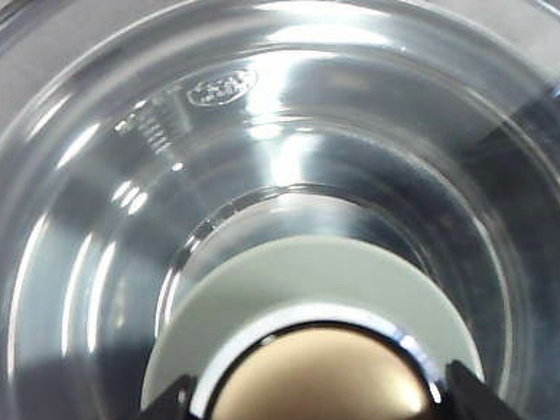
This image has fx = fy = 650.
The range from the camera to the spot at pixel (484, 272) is 11 in.
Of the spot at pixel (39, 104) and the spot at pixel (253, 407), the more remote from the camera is the spot at pixel (39, 104).
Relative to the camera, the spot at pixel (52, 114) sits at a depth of 8 in.
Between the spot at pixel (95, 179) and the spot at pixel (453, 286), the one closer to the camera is the spot at pixel (95, 179).
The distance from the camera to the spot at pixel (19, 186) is 8 in.
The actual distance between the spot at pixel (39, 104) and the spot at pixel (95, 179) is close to 2 in.
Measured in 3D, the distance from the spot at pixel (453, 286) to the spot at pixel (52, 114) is 7 in.
